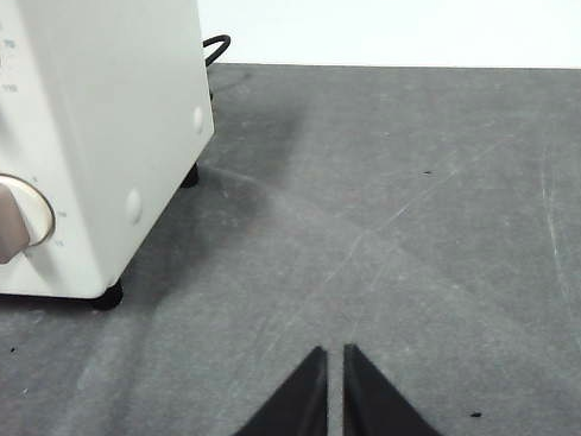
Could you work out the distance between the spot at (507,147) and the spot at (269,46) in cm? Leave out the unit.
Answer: 34.4
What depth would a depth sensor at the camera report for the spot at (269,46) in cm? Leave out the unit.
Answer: 68.9
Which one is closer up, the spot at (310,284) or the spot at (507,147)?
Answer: spot at (310,284)
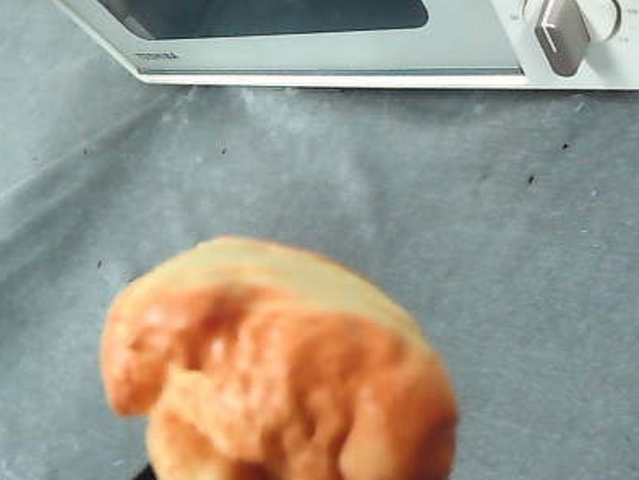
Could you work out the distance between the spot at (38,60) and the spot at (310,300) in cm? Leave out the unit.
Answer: 69.4
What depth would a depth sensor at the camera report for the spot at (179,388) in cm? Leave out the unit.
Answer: 8.7
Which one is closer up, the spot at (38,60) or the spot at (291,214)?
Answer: spot at (291,214)
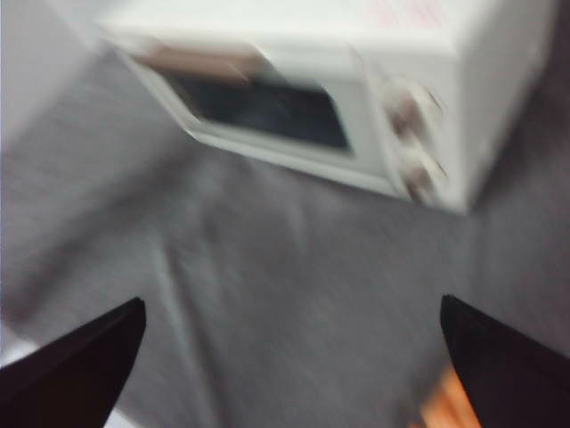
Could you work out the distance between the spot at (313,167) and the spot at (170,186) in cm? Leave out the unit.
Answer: 21.4
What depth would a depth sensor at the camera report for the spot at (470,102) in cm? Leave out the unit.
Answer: 25.0
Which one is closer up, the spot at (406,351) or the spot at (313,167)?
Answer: spot at (406,351)
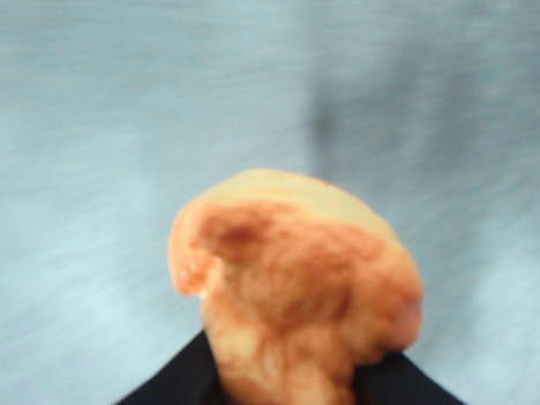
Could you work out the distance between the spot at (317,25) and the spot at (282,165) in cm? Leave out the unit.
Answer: 4.4
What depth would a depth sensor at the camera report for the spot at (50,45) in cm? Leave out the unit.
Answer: 18.1
